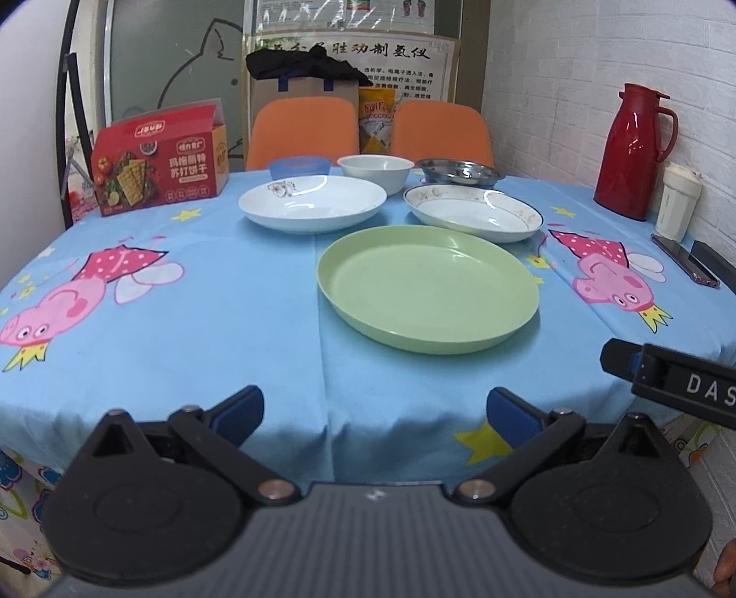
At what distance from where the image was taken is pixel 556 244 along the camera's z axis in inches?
15.34

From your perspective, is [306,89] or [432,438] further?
[306,89]

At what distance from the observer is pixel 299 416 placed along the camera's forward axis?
0.174 meters

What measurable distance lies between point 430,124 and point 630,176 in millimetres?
699

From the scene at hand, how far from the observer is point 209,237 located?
35.5 cm

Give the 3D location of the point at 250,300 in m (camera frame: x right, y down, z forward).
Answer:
(-0.102, -0.005, 0.258)

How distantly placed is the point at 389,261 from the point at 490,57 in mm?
1484

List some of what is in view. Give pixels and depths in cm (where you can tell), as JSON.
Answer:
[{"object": "white bowl", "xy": [375, 170], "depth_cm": 44.4}, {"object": "white plate", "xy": [313, 203], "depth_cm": 45.0}, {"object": "patterned-rim plate", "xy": [474, 212], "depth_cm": 44.4}, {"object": "red cracker box", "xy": [157, 159], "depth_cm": 41.8}, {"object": "blue bowl", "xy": [299, 167]}, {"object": "steel dish", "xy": [460, 169]}]

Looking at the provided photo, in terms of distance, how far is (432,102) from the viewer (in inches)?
40.00

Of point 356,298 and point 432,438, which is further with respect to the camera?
point 356,298

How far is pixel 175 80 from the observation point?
1.135 m

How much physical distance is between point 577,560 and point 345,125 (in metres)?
1.108

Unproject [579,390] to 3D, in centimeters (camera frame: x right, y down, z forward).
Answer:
(13.4, 5.6, 19.7)

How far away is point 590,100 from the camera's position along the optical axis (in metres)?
0.702

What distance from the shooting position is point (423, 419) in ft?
0.591

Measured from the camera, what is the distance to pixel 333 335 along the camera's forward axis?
23.1 centimetres

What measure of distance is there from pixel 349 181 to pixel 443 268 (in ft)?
0.723

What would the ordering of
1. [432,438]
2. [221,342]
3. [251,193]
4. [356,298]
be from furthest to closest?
[251,193], [356,298], [221,342], [432,438]
